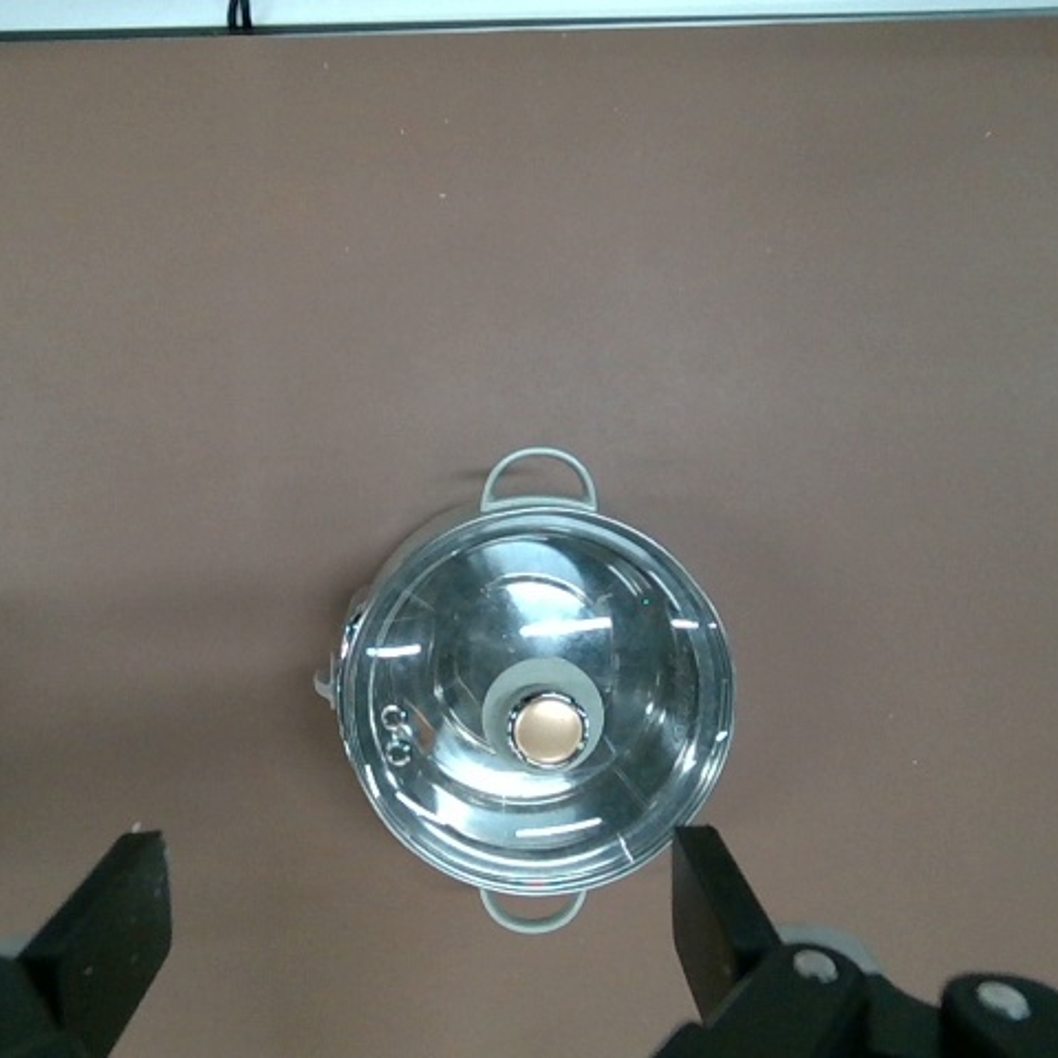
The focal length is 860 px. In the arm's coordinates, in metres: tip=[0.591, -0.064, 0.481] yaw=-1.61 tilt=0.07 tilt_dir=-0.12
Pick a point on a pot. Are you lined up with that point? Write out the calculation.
Pot: at (538, 702)
Spot straight below the gripper: (452, 587)
Offset right in the picture ≈ 0.049 m
Offset up in the picture ≈ -0.048 m
Picture right, in the arm's axes = (cos(yaw), sin(yaw)) = (cos(-1.61), sin(-1.61)) = (-0.039, -0.999)
Picture up, in the arm's axes = (-sin(yaw), cos(yaw)) = (0.999, -0.039)
Move = offset right * picture right + offset up * picture up = 0.049 * (-0.039, -0.999) + (-0.048) * (0.999, -0.039) = (-0.050, -0.047) m
Goal = tip + move = (0.591, -0.064) + (-0.050, -0.047) = (0.541, -0.111) m
Distance to move = sqrt((-0.050)^2 + (-0.047)^2) = 0.069 m
Lined up (within 0.02 m)? 0.069 >= 0.02, so no
